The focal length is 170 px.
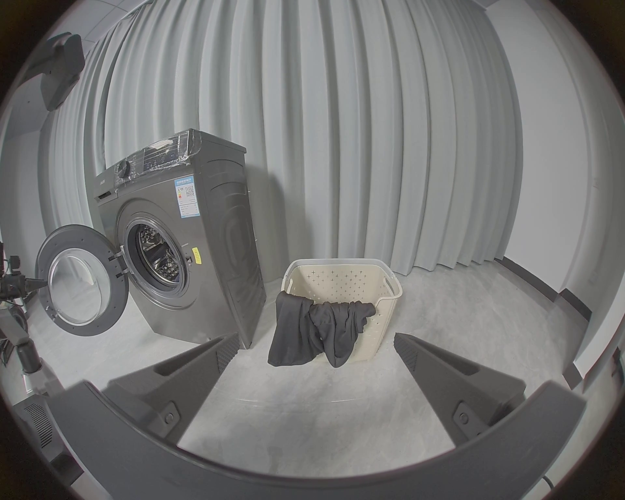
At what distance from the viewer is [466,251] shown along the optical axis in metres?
1.12

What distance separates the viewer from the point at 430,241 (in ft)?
3.57

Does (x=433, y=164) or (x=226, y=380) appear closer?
(x=226, y=380)

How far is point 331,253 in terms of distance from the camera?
3.483ft

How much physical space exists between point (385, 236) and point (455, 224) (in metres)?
0.62

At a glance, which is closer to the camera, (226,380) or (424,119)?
(226,380)

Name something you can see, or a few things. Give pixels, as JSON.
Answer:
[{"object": "plain white wall", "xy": [560, 169]}, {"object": "dark baseboard", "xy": [531, 277]}]

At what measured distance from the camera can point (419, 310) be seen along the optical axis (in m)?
0.83

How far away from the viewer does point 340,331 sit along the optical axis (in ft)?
1.47

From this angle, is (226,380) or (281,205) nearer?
(226,380)

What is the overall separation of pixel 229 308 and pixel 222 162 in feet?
1.68

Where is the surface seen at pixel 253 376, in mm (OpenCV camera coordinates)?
(-237, 506, 553)

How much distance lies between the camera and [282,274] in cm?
115.8

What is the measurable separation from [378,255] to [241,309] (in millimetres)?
882

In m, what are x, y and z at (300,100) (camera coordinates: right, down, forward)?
(-0.068, -0.832, 0.753)

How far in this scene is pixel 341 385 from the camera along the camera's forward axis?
1.702 feet

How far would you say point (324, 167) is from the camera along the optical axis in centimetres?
85.5

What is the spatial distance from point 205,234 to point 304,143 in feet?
2.47
